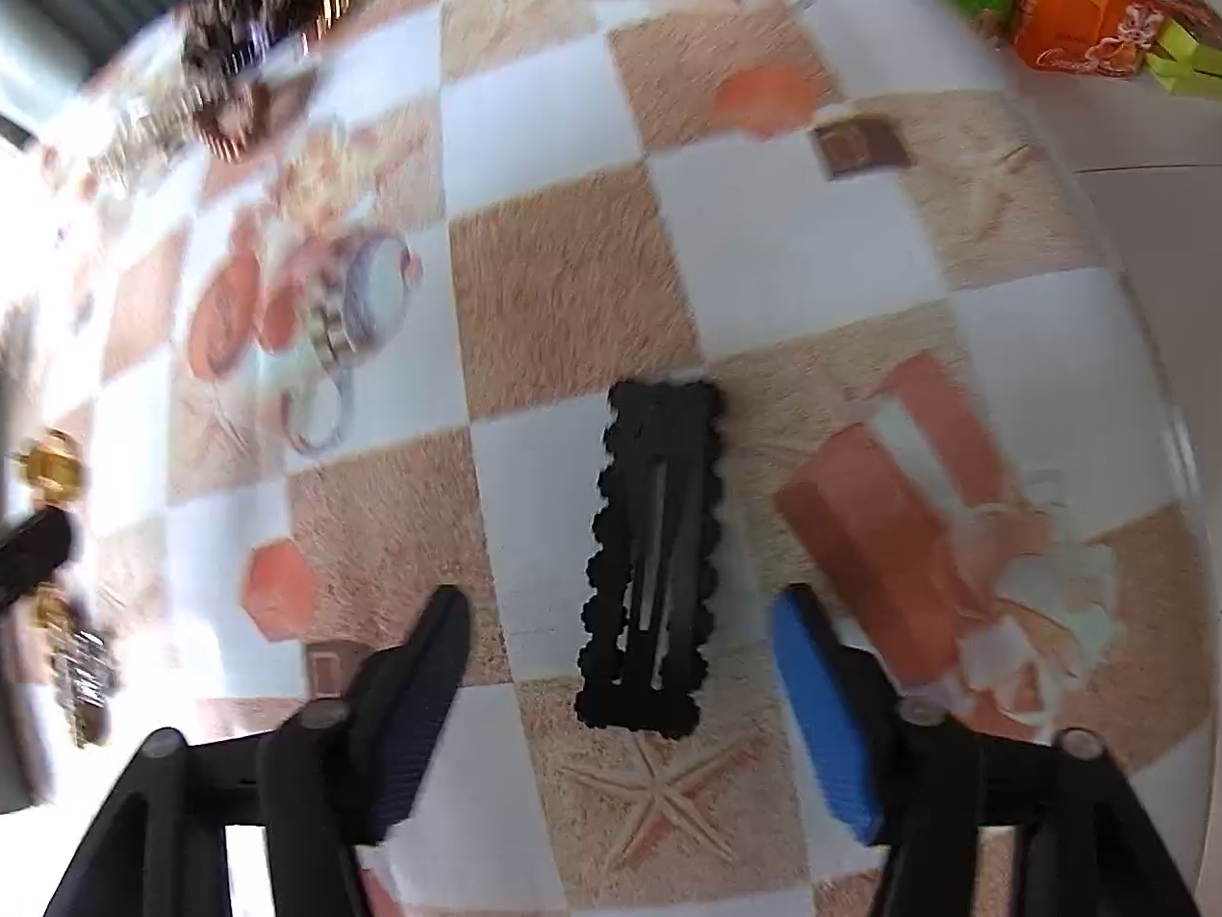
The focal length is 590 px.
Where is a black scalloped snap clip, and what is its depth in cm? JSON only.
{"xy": [648, 617], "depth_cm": 12.3}
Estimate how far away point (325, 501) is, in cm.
15.5
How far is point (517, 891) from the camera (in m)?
0.123
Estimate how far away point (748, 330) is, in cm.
14.1
